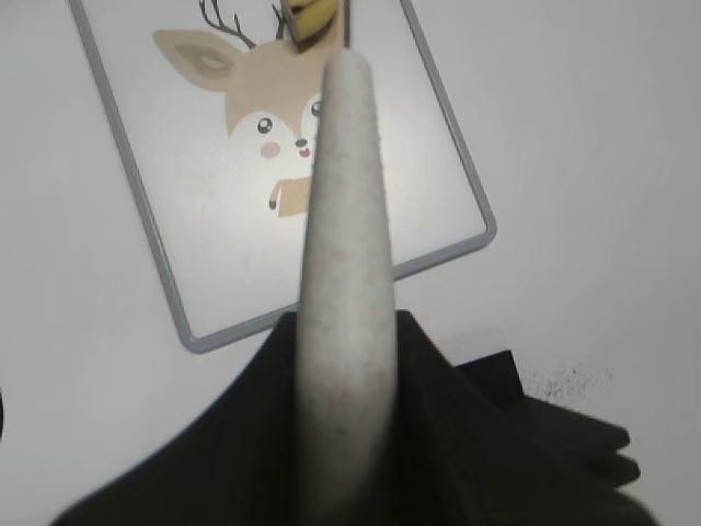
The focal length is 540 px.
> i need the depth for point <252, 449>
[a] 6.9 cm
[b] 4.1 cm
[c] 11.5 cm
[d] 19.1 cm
a
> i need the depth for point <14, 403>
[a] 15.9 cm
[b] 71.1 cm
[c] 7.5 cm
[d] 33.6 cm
d
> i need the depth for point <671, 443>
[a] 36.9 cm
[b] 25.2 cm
a
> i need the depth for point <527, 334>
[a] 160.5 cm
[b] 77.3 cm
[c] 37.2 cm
c
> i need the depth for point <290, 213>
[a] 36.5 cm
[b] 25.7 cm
a
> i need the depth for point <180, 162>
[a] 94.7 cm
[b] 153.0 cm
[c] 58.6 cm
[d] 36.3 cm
d
